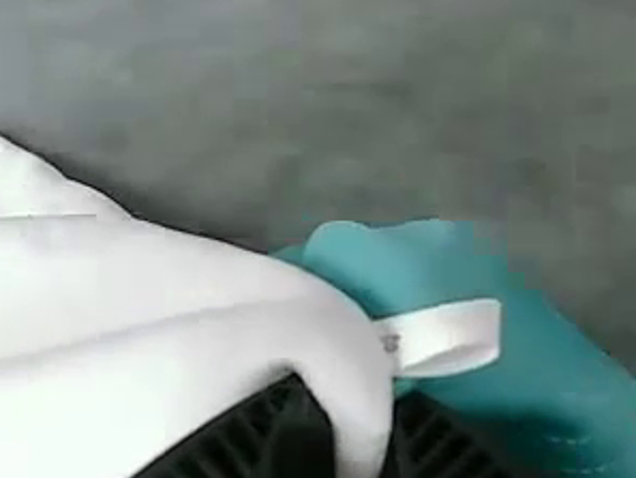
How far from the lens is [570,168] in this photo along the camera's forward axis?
1.042ft

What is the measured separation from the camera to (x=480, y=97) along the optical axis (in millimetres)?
327

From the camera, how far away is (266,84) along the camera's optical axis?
13.34 inches

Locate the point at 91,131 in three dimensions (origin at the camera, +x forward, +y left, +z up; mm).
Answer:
(345, 79, 37)

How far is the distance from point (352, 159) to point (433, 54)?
0.151ft

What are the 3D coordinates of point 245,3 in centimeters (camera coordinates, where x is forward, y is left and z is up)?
(34.5, 2.6, 8.3)

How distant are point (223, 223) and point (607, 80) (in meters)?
0.138

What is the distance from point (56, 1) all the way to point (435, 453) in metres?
0.290

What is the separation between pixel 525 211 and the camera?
0.317 m

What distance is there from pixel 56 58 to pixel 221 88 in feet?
0.200

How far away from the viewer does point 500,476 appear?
0.344 ft

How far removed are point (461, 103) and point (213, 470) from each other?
0.780 ft

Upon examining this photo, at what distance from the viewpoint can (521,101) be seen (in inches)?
12.76

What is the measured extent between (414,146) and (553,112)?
0.048m

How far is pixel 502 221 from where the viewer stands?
31.8 centimetres

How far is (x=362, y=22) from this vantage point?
338 millimetres

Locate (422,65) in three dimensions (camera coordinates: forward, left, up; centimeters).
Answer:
(33.2, -3.6, 6.0)

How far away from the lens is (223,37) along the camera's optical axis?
344 millimetres
